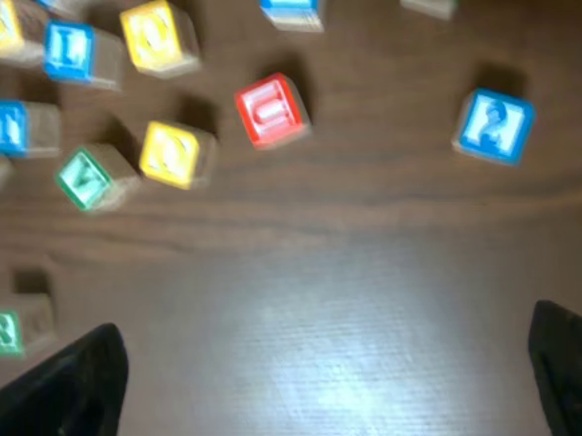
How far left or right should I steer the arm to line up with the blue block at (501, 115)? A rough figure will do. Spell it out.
right by ninety-two millimetres
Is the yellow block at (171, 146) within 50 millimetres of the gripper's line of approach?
no
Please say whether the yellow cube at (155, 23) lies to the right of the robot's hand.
no
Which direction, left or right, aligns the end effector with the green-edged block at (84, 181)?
left
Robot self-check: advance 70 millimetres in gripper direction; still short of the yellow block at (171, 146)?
yes
